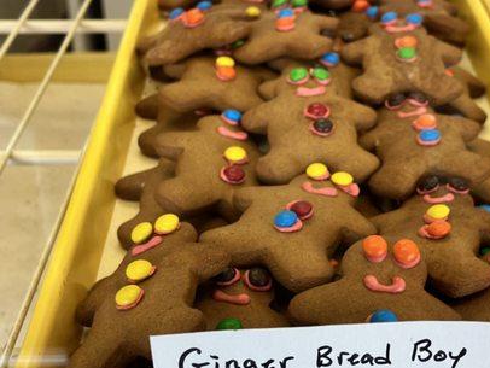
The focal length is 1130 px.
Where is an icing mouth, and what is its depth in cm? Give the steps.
Pixel: (383, 287)
Edge pixels: (365, 282), (406, 286)
Apparent span = √((406 − 365)² + (286 − 282)²) = 41 px
Physical span ≈ 2.0 cm
Depth = focal length × physical span ÷ apparent span = 1130 × 2.0 ÷ 41 = 55.1 cm
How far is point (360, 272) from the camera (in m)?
0.571
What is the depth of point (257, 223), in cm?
60.1
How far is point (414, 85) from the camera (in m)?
0.722
